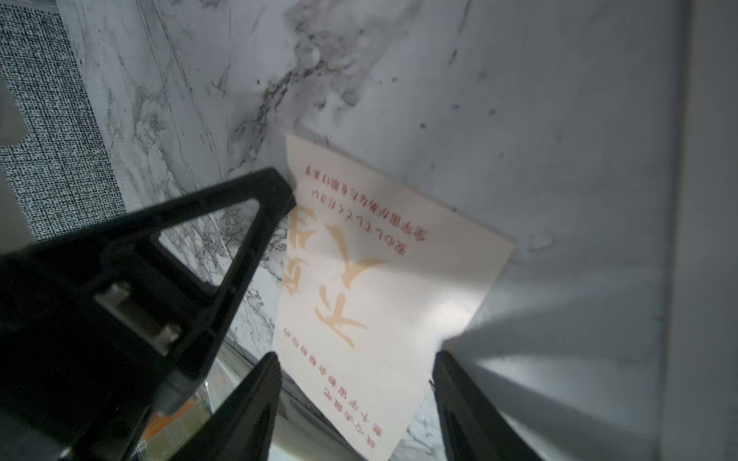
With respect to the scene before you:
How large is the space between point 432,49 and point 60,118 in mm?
604

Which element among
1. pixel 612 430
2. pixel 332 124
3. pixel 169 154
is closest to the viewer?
pixel 612 430

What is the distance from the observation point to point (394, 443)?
12.5cm

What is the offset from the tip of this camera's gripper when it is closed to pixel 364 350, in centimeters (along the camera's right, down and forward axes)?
(0.2, 0.5, 2.7)

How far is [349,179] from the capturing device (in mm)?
102

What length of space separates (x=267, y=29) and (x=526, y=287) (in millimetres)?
134

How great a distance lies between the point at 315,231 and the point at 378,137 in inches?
2.12

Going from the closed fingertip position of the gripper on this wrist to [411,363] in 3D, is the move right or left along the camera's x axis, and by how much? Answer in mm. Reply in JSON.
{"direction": "right", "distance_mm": 21}

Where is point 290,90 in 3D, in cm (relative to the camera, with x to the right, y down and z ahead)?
(-3.0, -5.4, 11.1)

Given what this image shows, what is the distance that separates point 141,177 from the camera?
0.30 m

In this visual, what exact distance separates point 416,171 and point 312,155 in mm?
50

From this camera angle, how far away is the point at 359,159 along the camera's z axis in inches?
3.80

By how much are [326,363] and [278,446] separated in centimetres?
7.6

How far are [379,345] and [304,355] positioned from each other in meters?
0.07

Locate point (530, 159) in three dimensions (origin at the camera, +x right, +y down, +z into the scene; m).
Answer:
(0.043, -0.015, 0.064)

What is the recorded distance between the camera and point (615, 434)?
0.07 meters

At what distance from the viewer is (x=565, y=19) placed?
54mm

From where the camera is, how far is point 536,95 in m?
0.06

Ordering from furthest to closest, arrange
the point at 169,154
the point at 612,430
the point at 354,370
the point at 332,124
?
the point at 169,154
the point at 354,370
the point at 332,124
the point at 612,430

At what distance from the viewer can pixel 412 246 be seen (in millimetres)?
91

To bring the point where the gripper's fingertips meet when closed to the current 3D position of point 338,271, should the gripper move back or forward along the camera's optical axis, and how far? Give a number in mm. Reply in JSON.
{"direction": "forward", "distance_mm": 25}

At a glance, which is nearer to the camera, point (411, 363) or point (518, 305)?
point (518, 305)

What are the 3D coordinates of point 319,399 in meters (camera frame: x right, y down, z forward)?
(-0.025, 0.104, 0.163)

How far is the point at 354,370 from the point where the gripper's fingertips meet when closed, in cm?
4.0

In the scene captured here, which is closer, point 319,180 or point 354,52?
point 354,52

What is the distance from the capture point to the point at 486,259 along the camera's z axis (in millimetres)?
76

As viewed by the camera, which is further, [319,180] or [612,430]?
[319,180]
